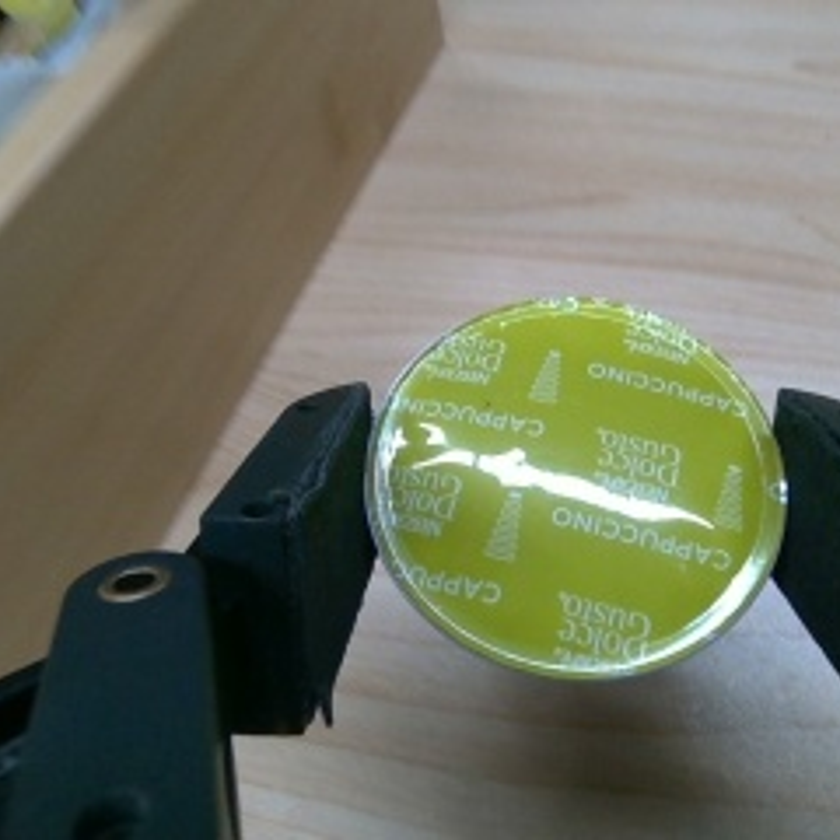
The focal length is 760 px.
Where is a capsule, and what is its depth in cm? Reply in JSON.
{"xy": [575, 481], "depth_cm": 8.4}
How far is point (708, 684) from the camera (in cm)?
13.9
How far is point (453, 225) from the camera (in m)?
0.202
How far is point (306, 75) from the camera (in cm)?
17.6
